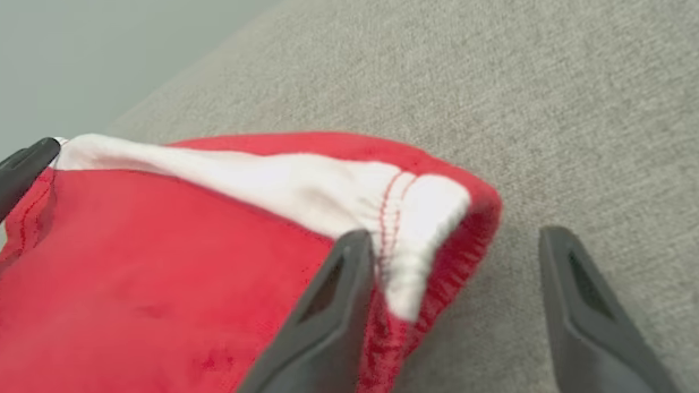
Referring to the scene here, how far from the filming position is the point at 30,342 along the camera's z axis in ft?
0.661

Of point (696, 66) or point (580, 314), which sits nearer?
point (580, 314)

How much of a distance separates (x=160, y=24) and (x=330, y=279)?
69.8 centimetres

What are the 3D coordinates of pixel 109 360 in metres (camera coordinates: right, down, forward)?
(-0.068, 0.047, 0.170)

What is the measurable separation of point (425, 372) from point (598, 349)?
0.050 meters

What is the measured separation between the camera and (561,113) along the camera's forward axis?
5.25 inches

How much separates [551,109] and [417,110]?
0.046 m

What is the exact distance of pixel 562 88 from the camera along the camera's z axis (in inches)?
5.40

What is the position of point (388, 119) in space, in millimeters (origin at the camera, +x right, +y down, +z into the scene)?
(12, -24, 178)

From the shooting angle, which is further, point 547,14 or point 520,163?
point 547,14

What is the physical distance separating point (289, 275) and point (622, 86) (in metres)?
0.097

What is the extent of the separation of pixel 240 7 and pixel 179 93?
0.395 meters

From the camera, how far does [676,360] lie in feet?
0.289

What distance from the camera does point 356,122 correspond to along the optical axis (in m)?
0.188

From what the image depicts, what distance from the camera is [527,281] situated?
4.48 inches

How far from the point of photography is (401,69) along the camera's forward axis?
0.191 metres

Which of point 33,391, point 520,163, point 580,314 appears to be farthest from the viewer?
point 33,391

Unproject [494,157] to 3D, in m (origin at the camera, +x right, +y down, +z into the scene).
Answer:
(0.037, -0.010, 0.139)

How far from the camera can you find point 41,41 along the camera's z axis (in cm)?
74.1

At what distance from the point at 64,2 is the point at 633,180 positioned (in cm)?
74.5

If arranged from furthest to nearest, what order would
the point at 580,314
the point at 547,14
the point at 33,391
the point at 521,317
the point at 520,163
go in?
the point at 33,391 > the point at 547,14 > the point at 520,163 > the point at 521,317 > the point at 580,314

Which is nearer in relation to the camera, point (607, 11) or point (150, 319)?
point (607, 11)

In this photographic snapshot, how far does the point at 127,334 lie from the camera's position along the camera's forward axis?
0.173 m
